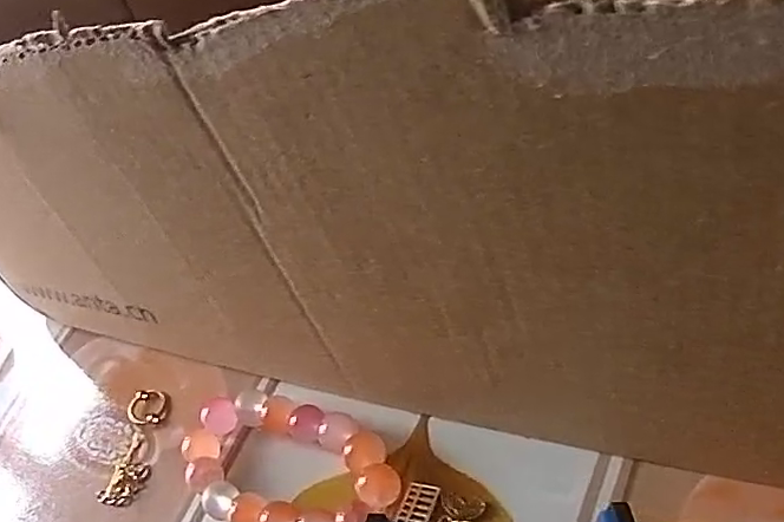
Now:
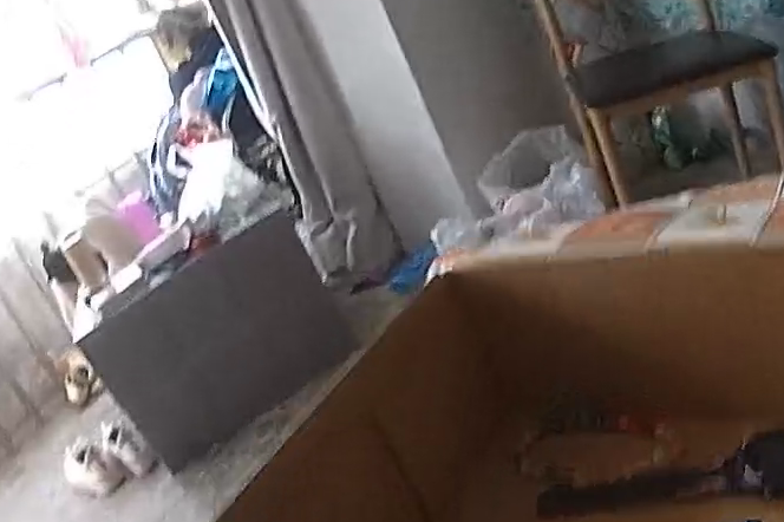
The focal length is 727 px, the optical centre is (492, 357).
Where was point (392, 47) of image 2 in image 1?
out of view
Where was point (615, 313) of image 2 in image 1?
out of view
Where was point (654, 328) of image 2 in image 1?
out of view
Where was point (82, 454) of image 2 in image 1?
out of view
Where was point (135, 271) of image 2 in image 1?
out of view
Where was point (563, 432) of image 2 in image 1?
hidden
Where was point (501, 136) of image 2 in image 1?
out of view
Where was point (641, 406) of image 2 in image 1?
out of view
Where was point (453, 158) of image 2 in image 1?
out of view
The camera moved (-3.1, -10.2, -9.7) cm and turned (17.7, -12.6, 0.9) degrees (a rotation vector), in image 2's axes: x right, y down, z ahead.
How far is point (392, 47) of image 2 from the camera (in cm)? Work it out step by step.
In image 1: out of view, so can't triangulate
Depth ≈ 163.0 cm
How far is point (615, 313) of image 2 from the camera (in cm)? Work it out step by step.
In image 1: out of view, so can't triangulate
Depth ≈ 40.1 cm
